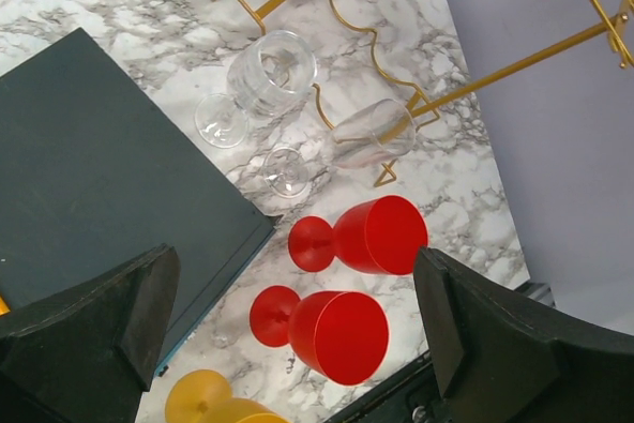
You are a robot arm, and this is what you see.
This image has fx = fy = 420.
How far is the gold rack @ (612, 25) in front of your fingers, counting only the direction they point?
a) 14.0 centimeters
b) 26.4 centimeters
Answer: b
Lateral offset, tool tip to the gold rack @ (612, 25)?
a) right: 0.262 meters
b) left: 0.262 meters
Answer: a
